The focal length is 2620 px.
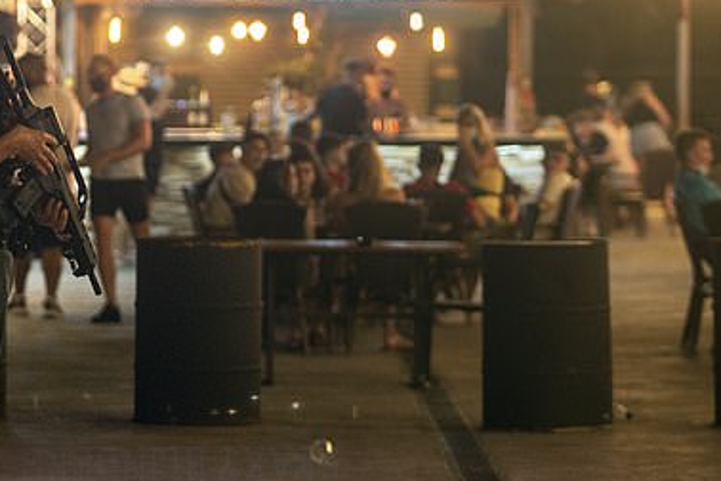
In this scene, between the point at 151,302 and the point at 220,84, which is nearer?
the point at 151,302

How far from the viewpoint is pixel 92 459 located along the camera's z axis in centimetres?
1168

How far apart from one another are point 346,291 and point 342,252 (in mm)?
2609

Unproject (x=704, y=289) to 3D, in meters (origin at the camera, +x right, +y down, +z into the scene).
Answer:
(2.26, 0.32, 17.29)

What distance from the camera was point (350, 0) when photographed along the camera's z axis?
1152 inches

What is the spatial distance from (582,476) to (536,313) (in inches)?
63.0

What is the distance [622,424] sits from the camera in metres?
13.1

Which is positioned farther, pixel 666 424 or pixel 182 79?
pixel 182 79

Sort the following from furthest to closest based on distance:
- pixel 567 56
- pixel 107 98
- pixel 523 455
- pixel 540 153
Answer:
pixel 567 56, pixel 540 153, pixel 107 98, pixel 523 455

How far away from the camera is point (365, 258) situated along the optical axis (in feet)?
55.2

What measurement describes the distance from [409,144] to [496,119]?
11.1 m

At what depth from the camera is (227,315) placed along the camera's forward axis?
12891mm

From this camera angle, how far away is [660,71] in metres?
47.6

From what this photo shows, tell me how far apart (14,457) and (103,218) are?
762cm

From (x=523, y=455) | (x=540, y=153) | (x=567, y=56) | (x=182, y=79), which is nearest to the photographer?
(x=523, y=455)

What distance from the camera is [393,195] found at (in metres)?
19.2

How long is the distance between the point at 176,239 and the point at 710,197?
18.9 feet

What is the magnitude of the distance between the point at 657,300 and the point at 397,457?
32.4 ft

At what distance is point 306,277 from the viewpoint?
17.1 m

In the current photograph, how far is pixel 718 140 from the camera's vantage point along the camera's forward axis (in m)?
45.5

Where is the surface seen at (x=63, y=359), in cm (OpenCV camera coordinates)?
(-186, 75, 1640)

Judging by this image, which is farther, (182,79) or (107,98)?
(182,79)

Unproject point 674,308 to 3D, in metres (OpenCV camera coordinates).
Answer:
(2.47, 0.53, 20.74)
